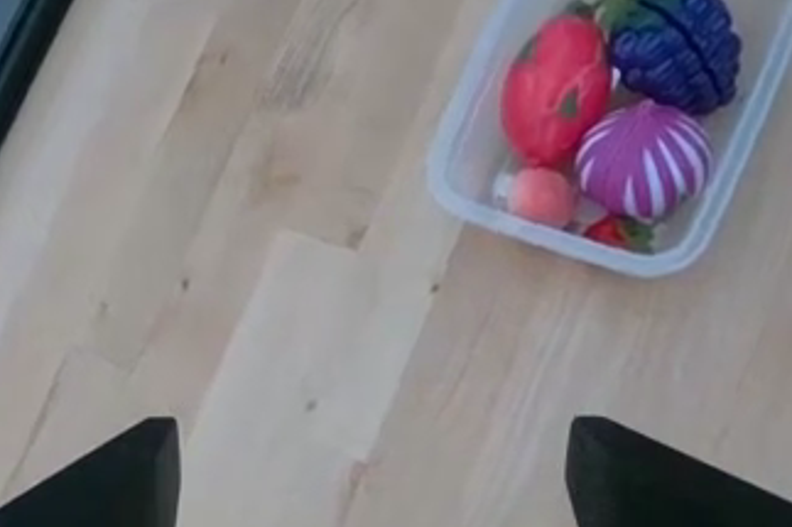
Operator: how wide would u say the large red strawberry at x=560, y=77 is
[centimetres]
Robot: 6.1
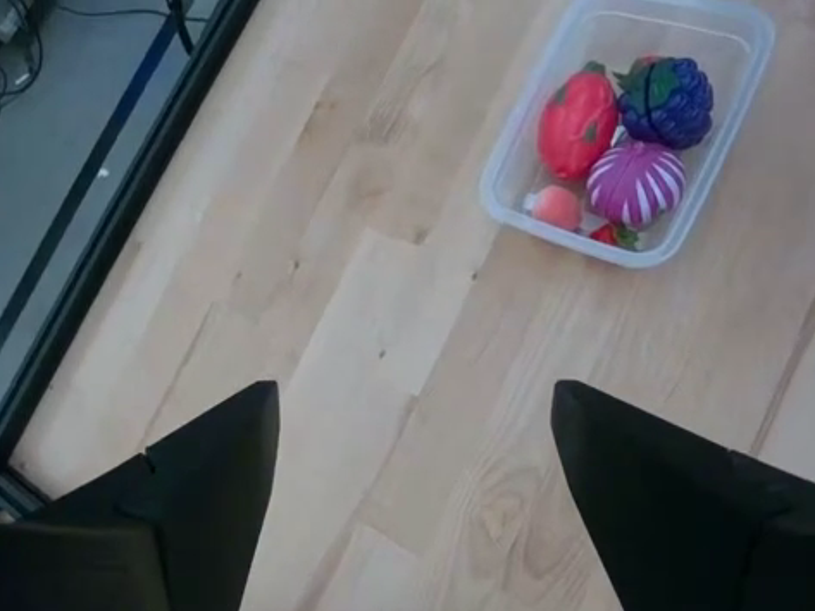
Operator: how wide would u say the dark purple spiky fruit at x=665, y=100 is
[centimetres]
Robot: 5.3
